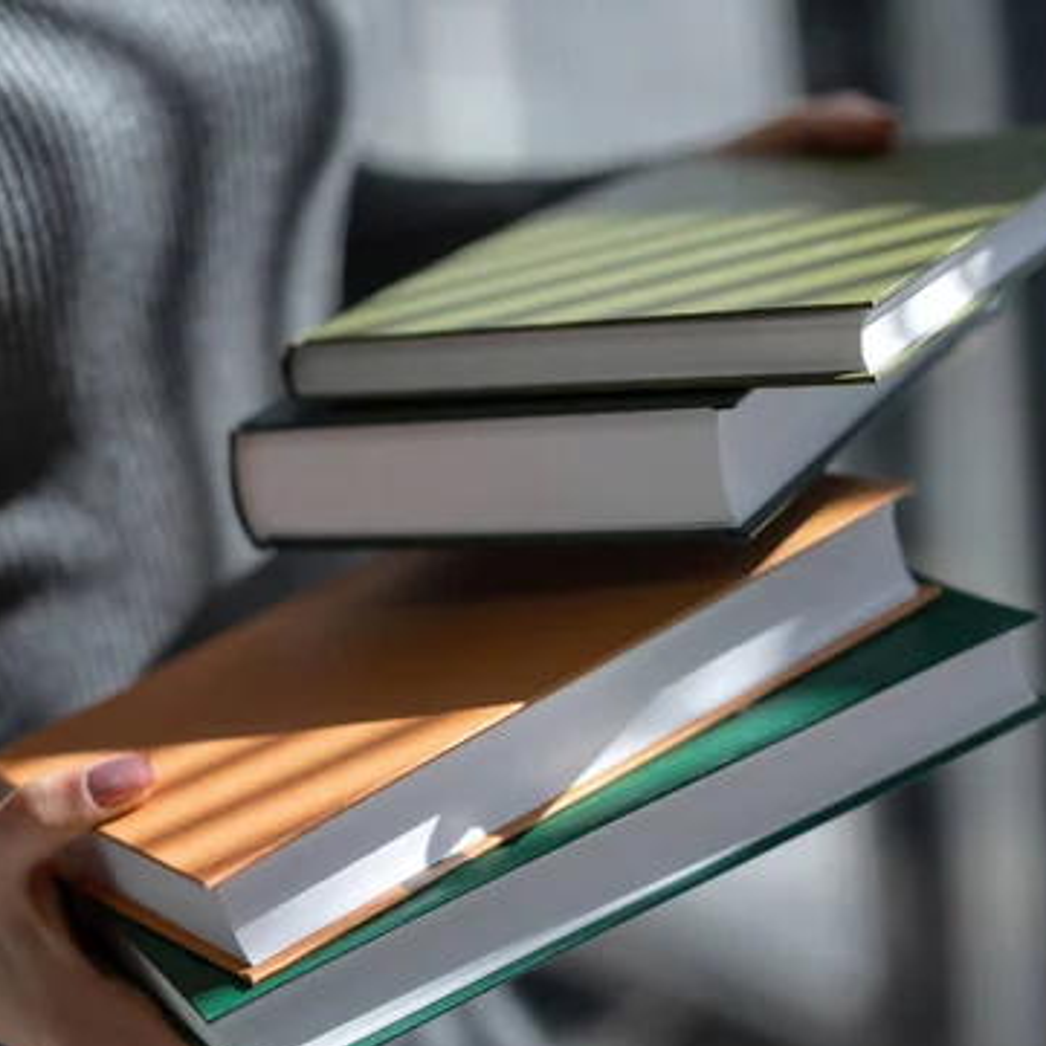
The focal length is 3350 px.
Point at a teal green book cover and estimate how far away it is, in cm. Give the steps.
Position in the image: (624, 801)
Edge pixels: (181, 1027), (1024, 618)
Span in the image = sqrt((1024 - 181)^2 + (1027 - 618)^2) = 937 px
Physical span: about 22.4 cm
Distance from the camera = focal length * physical span / span in the image = 3350 * 22.4 / 937 = 80.1 cm
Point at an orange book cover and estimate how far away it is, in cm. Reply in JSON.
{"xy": [389, 685], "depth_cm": 80.7}
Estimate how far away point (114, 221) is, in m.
0.914
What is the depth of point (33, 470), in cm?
92.4
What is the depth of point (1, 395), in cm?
90.4
